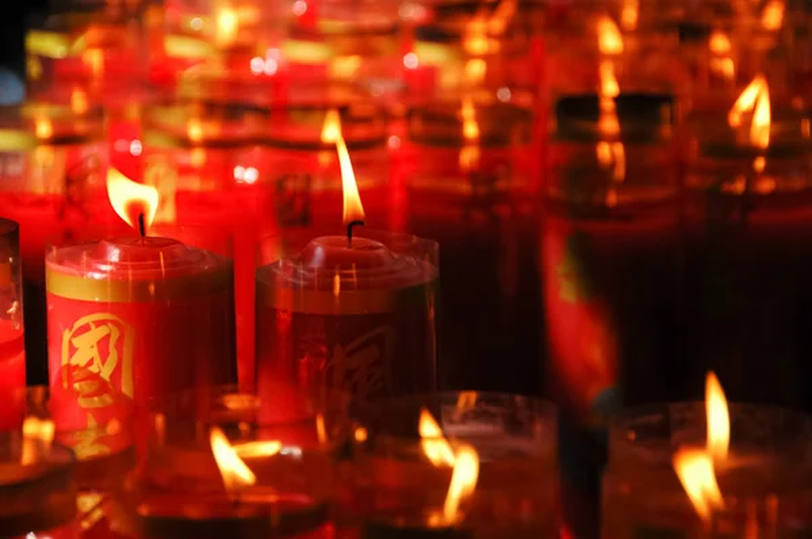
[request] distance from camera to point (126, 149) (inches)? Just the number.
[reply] 39.1
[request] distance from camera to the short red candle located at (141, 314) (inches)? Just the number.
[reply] 28.6
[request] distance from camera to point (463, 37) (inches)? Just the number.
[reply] 39.0
